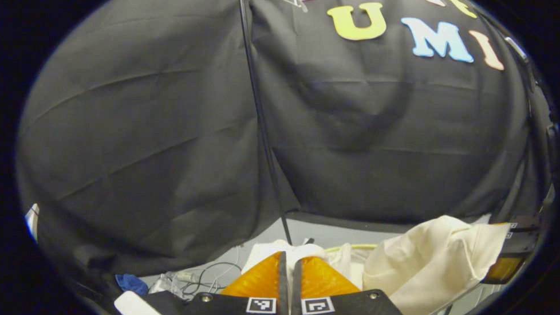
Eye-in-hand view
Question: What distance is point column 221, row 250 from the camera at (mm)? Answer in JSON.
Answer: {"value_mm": 942}

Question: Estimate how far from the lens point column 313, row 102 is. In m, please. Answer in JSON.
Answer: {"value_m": 0.859}

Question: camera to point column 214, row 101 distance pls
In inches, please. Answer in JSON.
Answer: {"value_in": 32.2}

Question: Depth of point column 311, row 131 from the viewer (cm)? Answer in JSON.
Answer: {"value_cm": 91.8}

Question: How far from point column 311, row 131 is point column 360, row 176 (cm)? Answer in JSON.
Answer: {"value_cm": 36.4}

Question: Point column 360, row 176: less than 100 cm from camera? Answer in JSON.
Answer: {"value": true}

